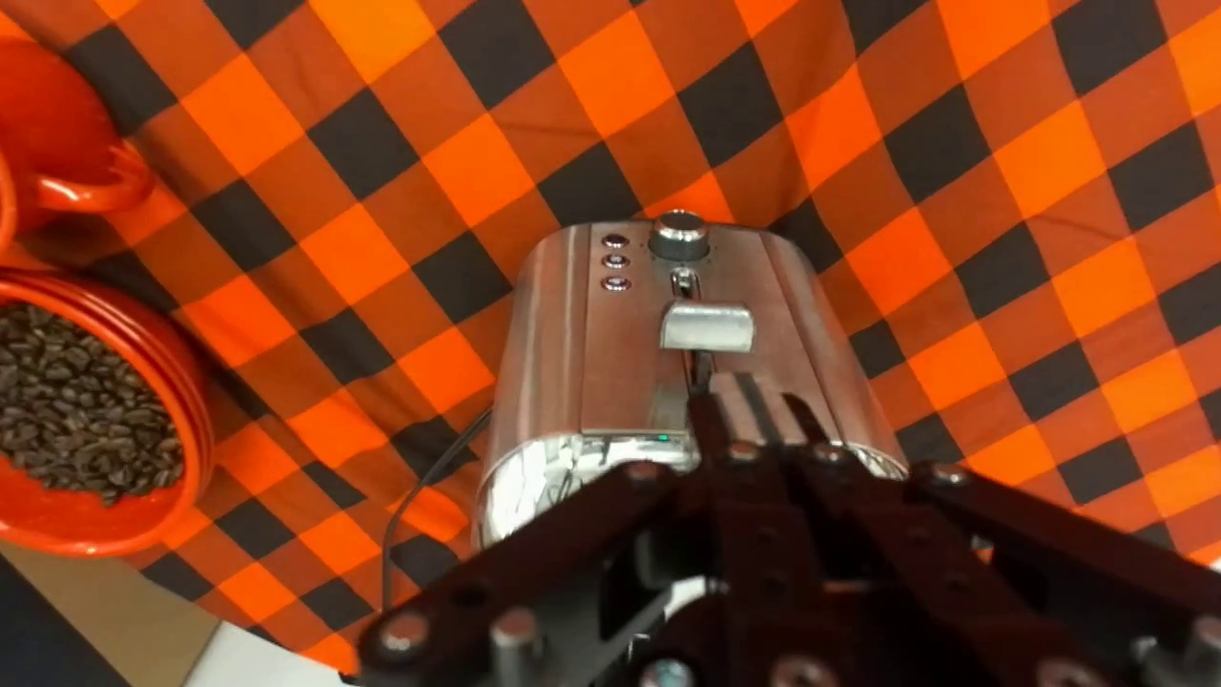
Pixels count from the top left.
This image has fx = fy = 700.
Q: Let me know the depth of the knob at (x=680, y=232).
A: ~30.4 cm
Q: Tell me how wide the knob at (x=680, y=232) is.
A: ~2.5 cm
